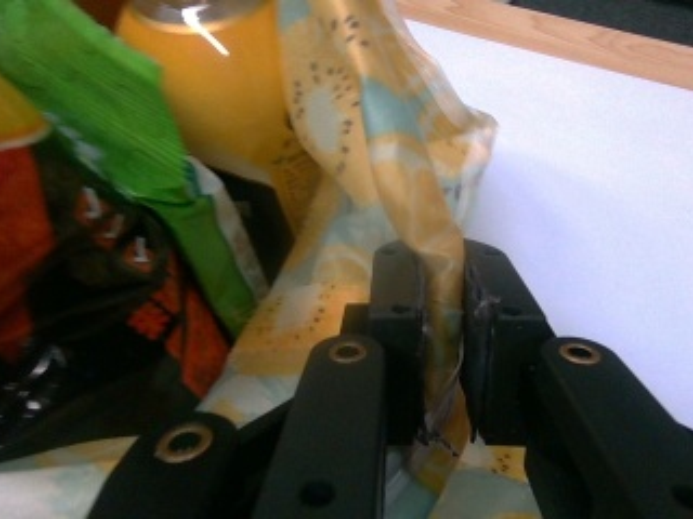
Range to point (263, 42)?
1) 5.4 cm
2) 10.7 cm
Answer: 2)
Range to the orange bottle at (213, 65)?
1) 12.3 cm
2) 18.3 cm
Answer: 1)
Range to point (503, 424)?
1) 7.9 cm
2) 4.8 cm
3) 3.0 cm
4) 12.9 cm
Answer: 1)
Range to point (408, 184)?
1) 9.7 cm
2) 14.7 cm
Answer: 1)
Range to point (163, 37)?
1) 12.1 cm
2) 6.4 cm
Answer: 1)
